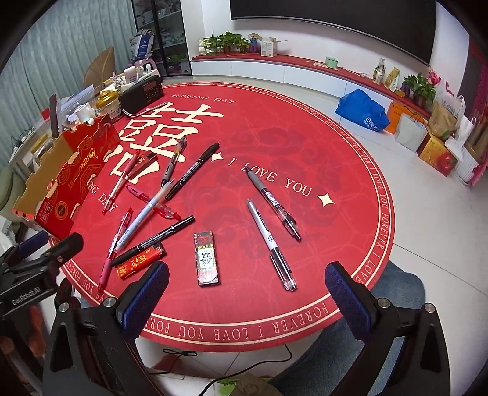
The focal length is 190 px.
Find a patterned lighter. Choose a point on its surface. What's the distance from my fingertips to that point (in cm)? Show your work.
Where the fingertips would meet: pixel (247, 260), depth ≈ 12.9 cm
Patterned lighter: pixel (206, 258), depth ≈ 20.7 cm
Forward = object depth - fingertip depth = 20.7 - 12.9 = 7.8 cm
Right of the fingertips ≈ -4.6 cm
Down from the fingertips ≈ 2.1 cm
Straight-line distance = √(forward² + right² + down²) = √(7.8² + (-4.6)² + 2.1²) = 9.3 cm
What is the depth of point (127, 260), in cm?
20.8
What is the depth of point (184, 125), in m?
0.386
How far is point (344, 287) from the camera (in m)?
0.080
